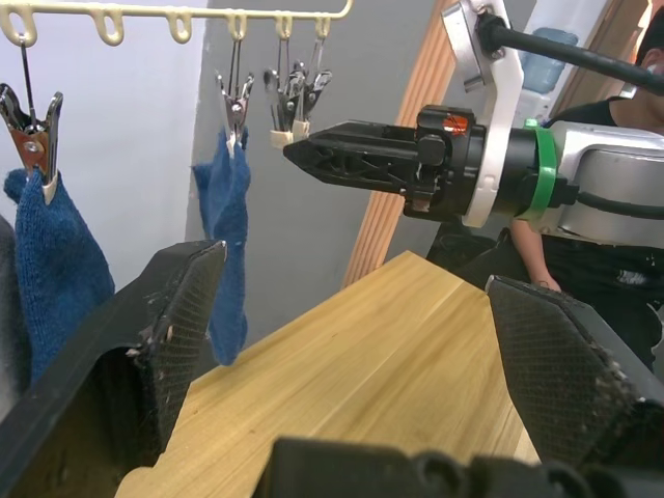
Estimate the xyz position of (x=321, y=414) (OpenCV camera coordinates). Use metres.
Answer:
(-0.005, 0.149, 0.365)

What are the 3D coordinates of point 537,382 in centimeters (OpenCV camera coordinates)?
(4.4, 2.7, 8.2)

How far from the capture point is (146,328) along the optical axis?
63 millimetres

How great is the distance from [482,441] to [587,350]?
34.4 centimetres

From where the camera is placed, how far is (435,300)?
1.747ft

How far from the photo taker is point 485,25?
19.0 centimetres

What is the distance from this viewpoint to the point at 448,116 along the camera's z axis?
215mm

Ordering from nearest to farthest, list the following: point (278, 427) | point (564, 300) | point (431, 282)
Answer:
point (564, 300) → point (278, 427) → point (431, 282)

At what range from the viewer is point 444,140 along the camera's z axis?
213 millimetres

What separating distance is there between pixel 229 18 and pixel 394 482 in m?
0.199

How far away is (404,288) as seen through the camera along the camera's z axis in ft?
1.807

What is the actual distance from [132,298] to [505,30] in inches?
7.81

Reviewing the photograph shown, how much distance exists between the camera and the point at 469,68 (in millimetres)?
208

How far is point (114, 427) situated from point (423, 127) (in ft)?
0.644

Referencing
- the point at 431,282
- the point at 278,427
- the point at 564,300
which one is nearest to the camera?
the point at 564,300

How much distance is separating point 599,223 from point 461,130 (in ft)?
0.289

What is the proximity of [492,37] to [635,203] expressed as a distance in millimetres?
109

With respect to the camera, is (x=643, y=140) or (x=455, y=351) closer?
(x=643, y=140)

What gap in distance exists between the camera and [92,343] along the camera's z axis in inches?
2.38

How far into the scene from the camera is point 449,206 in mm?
230

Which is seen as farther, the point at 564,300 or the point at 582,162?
the point at 582,162

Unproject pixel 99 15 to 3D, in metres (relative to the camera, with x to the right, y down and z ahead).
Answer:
(-0.098, -0.101, 0.175)

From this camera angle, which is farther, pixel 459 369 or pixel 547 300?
pixel 459 369
